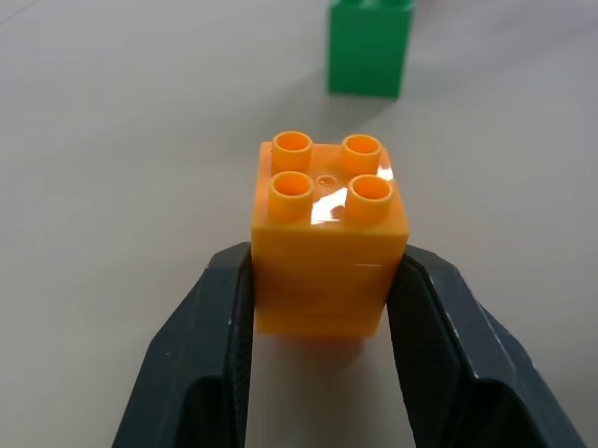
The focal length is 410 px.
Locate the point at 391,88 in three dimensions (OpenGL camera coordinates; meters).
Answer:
(0.040, 0.059, -0.181)

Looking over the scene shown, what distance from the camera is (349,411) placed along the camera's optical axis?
0.282 ft

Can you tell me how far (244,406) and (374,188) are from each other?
5.0cm

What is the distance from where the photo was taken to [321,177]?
0.315 feet

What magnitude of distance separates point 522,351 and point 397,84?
0.461ft

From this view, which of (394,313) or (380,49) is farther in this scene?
(380,49)

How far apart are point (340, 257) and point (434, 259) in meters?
0.019

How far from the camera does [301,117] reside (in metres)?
0.180

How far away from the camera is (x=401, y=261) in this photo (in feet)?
0.286

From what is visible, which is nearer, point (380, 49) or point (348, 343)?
point (348, 343)

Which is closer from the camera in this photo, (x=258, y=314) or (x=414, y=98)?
(x=258, y=314)

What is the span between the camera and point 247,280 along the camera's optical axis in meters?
0.085

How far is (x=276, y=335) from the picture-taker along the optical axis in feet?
0.318

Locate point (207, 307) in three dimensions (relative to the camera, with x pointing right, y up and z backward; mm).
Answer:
(-16, -14, -70)

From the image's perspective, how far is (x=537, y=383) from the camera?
0.199ft

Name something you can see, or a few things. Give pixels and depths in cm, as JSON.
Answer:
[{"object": "yellow-orange cube", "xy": [329, 240], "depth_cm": 8.3}]

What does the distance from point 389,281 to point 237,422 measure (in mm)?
43

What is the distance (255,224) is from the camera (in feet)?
0.274
